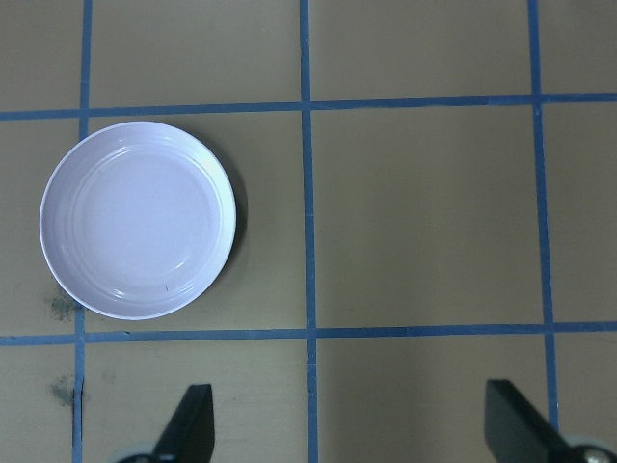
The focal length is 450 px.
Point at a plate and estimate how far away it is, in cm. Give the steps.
Pixel: (138, 217)
Edges: (66, 291), (208, 149)
Span in the image = √((208 - 66)² + (291 - 149)²) = 201 px
Physical span ≈ 19.8 cm
Depth = focal length · physical span / span in the image = 450 · 19.8 / 201 = 44.3 cm
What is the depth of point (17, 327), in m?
0.461
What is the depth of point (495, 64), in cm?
46.9
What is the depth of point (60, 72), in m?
0.482
